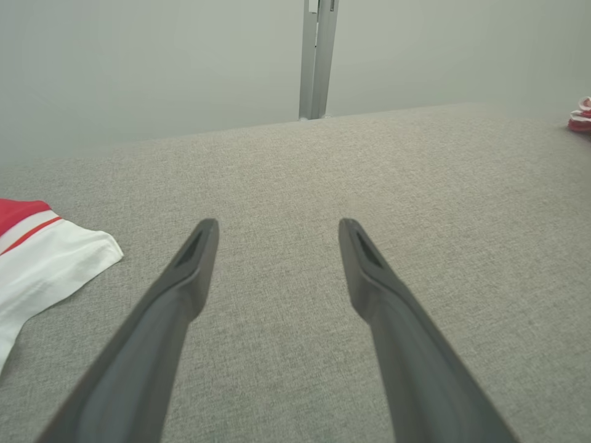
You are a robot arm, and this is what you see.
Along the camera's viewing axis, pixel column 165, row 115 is 24.9 inches out.
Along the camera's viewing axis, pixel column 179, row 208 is 10.3 inches out.
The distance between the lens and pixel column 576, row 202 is 12.0 inches.
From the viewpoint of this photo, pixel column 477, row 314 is 8.1 inches away.
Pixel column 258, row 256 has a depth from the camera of 8.9 inches.
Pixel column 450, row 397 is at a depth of 2.2 inches.
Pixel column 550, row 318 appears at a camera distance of 8.3 inches.
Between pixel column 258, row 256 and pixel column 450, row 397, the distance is 7.0 inches.
